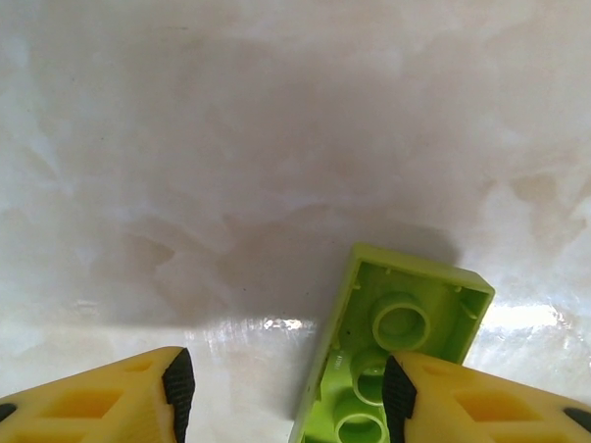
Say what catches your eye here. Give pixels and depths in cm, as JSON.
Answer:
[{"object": "light green rectangular plastic brick", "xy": [355, 324], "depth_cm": 9.4}, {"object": "pale marbled table", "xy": [124, 135], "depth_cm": 9.2}]

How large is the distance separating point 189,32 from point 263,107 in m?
0.02

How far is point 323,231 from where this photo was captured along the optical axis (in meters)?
0.10

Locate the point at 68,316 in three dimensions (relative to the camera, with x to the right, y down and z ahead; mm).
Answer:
(-65, 27, 107)

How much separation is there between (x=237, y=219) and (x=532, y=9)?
0.260 feet

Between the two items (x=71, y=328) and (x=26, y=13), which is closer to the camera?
(x=26, y=13)

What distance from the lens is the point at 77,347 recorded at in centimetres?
10.9

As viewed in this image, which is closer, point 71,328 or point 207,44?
point 207,44

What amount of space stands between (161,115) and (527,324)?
0.352 feet

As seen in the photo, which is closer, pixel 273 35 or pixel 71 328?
pixel 273 35

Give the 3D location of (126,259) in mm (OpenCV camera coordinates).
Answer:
(-45, 10, 101)

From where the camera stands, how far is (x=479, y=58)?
0.09 meters

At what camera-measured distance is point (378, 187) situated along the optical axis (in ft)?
0.31

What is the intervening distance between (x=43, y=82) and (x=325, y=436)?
0.382 ft

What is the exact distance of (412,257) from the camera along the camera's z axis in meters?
0.10

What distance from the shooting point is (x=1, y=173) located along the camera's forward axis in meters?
0.10

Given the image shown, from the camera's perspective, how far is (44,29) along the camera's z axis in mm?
86

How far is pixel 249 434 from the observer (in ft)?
0.38
